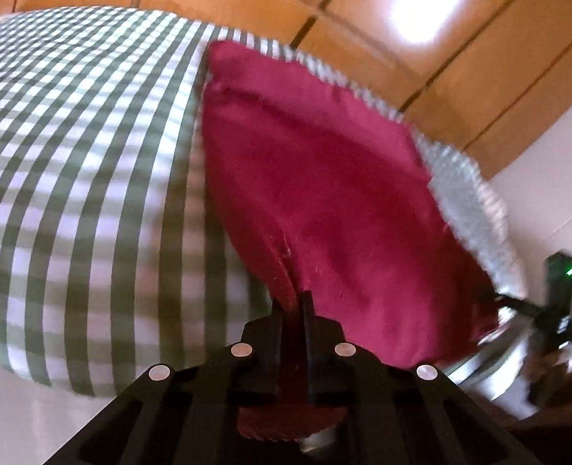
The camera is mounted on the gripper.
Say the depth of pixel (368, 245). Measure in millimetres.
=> The z-distance from the camera to pixel (368, 245) is 236 mm.
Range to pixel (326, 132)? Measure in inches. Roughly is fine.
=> The camera sees pixel (326, 132) at a depth of 12 in.
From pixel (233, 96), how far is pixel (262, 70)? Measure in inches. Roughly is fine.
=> A straight line from pixel (233, 96) to pixel (262, 70) would be 3 in long.
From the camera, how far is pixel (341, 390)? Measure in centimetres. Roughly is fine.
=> The distance from the camera to pixel (341, 390) is 6 cm.
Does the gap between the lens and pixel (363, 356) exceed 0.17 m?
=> no
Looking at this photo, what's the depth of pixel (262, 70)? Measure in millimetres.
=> Pixel (262, 70) lies at roughly 309 mm from the camera.
